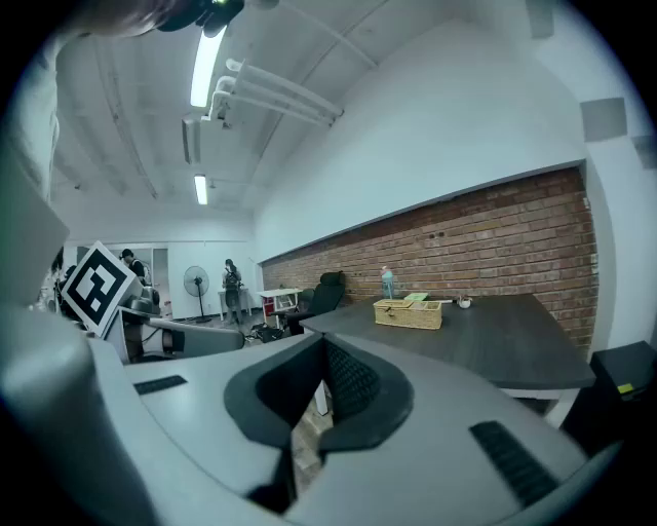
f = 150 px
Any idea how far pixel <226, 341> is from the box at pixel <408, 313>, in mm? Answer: 701 millimeters
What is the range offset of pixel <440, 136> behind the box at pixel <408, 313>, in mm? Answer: 110 millimeters
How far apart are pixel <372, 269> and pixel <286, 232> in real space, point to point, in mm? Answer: 1751 millimeters
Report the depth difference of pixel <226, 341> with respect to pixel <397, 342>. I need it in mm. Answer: -397 millimeters
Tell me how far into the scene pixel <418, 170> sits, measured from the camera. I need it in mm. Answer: 916 millimeters
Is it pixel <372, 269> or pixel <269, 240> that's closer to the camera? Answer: pixel <372, 269>
